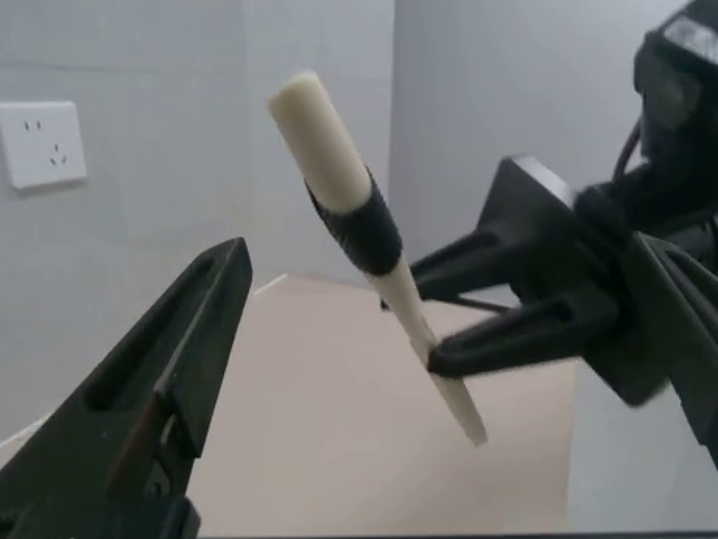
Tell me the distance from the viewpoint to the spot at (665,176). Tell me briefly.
Roughly 0.197 metres from the viewpoint.
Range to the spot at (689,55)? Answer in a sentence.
The depth is 0.165 metres.
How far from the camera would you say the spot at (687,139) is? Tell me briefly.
Looks like 0.183 metres.
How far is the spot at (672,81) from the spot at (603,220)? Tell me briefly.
Best guess: 0.054 metres.
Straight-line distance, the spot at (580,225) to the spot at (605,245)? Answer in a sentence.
I'd say 0.013 metres.
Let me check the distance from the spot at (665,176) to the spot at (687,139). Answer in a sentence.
I get 0.018 metres.
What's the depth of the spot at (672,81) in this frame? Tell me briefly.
Somewhere near 0.173 metres.
